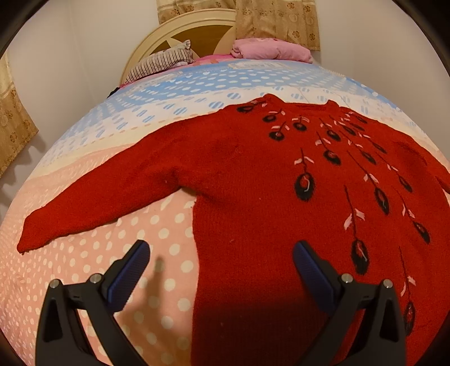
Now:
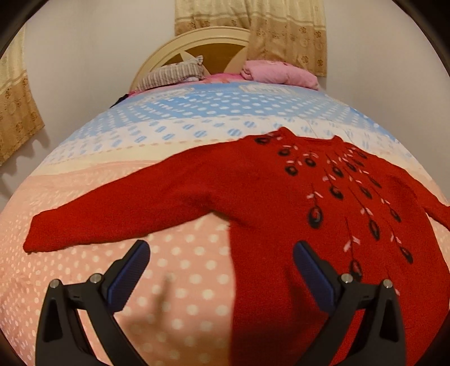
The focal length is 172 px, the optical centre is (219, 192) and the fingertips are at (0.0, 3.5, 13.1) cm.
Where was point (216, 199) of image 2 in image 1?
[189, 173]
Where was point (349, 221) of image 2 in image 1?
[349, 189]
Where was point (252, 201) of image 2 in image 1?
[229, 171]
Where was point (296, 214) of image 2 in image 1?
[281, 183]
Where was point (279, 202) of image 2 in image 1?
[259, 170]
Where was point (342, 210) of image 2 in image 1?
[340, 177]
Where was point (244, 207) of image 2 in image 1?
[218, 178]
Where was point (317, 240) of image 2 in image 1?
[307, 215]
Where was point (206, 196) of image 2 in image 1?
[177, 172]
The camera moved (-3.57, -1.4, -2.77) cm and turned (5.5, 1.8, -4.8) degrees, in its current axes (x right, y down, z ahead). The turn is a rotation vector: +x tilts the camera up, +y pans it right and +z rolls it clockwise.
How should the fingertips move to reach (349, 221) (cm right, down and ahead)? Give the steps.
In image 1: (349, 189)
Lens distortion: too large to triangulate
Estimated depth ~ 15.9 cm
Right of the camera ~ 15.4 cm
Down from the camera ~ 3.4 cm
From the fingertips = (right, down, depth) - fingertips = (15.4, 3.4, 15.9) - (0.0, 3.5, 13.1) = (15.4, -0.1, 2.8) cm
Would the fingertips close on that exact spot? no
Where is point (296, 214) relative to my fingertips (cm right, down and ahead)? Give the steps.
In image 1: (281, 183)
Lens distortion: too large to triangulate
Estimated depth ~ 17.5 cm
Right of the camera ~ 8.5 cm
Down from the camera ~ 2.5 cm
From the fingertips = (right, down, depth) - fingertips = (8.5, 2.5, 17.5) - (0.0, 3.5, 13.1) = (8.5, -1.0, 4.4) cm
Would the fingertips close on that exact spot? no
